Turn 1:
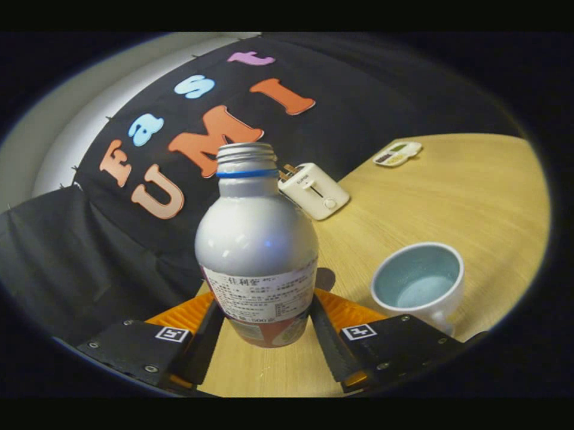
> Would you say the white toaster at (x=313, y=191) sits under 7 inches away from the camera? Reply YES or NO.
NO.
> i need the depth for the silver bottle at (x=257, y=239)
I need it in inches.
3.2
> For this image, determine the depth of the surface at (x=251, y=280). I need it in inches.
3.3
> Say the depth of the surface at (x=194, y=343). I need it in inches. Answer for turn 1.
2.6
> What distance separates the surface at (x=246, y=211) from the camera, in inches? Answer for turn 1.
3.4
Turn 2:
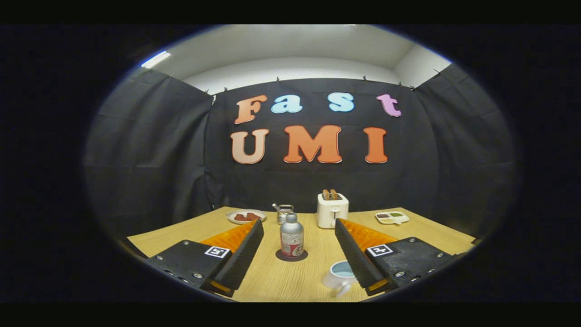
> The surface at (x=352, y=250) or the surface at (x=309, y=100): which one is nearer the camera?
surface at (x=352, y=250)
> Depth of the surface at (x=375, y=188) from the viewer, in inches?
32.6
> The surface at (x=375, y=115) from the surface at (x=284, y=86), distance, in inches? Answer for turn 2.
26.4
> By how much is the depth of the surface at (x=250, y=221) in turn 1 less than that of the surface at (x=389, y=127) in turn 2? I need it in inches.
27.5
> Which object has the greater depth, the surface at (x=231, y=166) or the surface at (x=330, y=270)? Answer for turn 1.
surface at (x=330, y=270)
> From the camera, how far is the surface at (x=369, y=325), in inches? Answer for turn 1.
3.0
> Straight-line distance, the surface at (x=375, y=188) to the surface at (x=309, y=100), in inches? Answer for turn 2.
30.7
